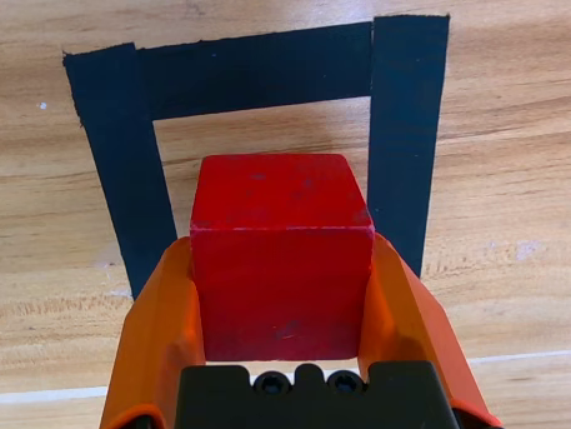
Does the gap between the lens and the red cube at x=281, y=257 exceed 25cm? No.
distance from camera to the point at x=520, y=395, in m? Approx. 0.214m.
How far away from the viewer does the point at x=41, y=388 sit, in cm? Approx. 19.2cm.
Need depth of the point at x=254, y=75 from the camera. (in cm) Approx. 13.5cm.
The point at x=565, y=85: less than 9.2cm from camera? No.
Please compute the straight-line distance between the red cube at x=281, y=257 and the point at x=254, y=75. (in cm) Approx. 5.4cm.
